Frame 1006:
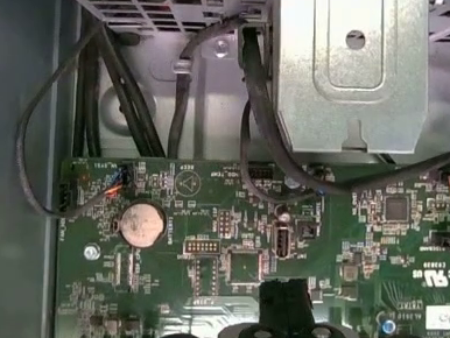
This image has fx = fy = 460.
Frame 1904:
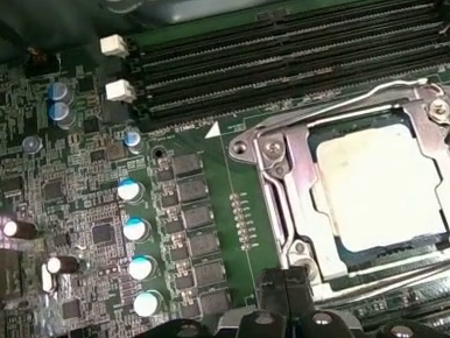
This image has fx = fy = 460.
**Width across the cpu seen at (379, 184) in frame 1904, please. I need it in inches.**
1.7

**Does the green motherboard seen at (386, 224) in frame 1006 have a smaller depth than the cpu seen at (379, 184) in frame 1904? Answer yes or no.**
no

